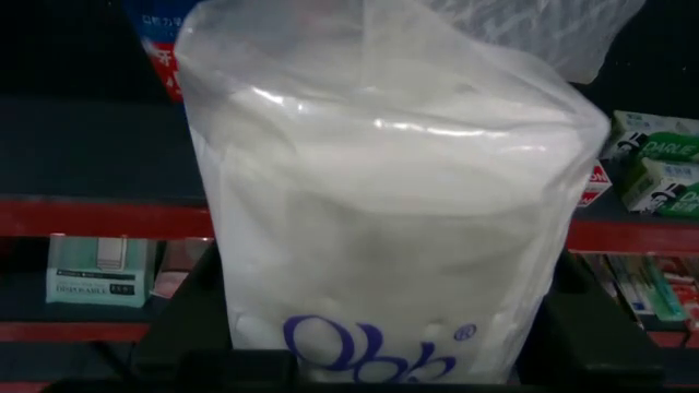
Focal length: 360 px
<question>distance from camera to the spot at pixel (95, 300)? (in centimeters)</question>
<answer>about 68.9 cm</answer>
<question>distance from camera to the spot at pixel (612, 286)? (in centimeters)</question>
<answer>about 77.7 cm</answer>
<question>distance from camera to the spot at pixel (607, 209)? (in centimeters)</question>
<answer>about 39.4 cm</answer>
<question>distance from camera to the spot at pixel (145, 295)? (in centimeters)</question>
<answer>about 69.8 cm</answer>
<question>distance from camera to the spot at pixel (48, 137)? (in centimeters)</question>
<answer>about 39.1 cm</answer>
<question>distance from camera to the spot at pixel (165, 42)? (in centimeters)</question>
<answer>about 27.4 cm</answer>
